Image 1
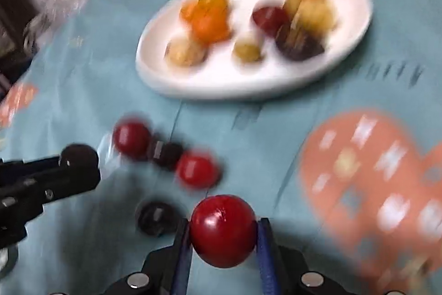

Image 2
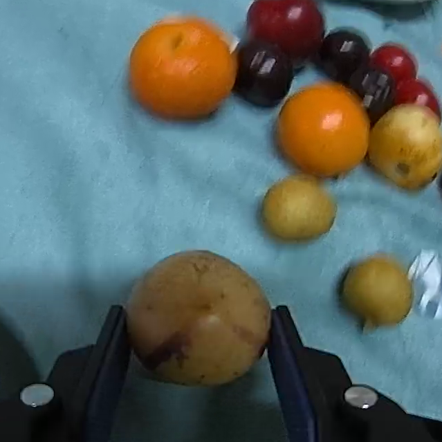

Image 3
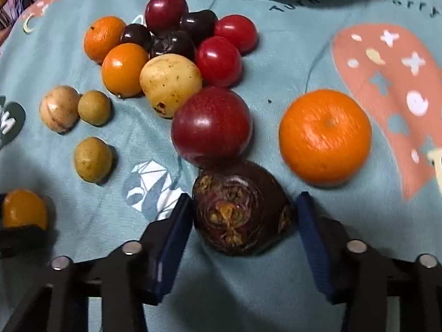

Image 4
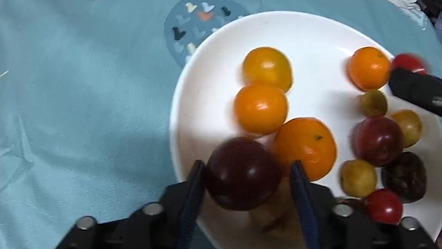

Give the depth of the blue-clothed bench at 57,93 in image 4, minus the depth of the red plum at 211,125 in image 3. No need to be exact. 4 cm
